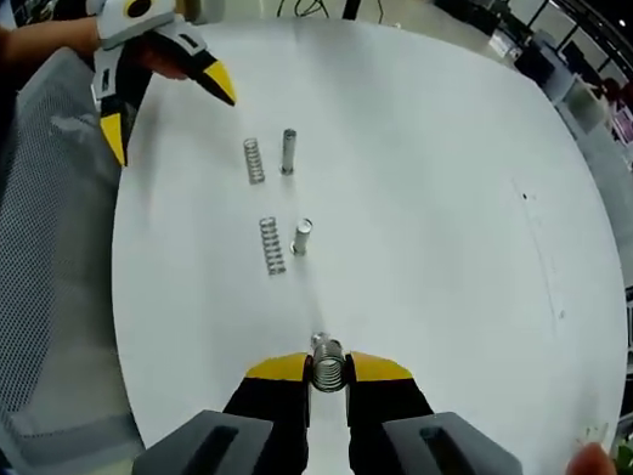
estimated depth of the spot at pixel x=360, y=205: 266 mm
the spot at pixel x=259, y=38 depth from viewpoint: 365 mm
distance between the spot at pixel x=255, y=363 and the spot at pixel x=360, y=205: 185 mm
